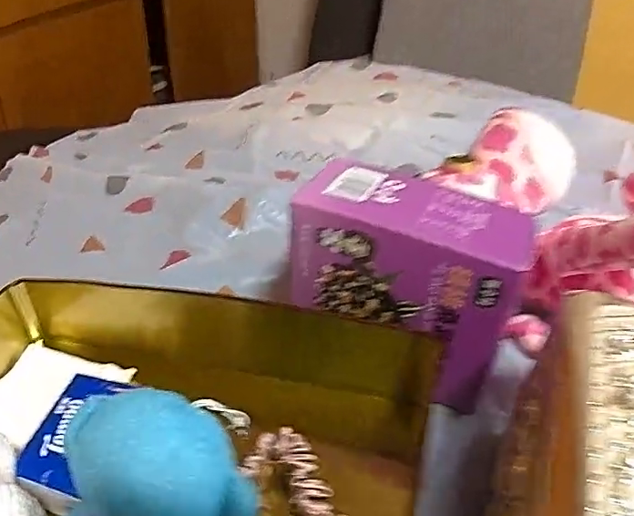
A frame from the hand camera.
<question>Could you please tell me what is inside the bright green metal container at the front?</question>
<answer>The metal container is gold, not green.</answer>
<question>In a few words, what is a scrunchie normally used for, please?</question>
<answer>Tying back hair</answer>
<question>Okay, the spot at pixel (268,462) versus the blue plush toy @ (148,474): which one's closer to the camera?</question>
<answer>blue plush toy @ (148,474)</answer>
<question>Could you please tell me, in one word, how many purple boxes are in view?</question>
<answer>One</answer>
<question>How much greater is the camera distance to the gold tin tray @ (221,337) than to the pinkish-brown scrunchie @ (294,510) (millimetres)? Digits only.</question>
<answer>77</answer>
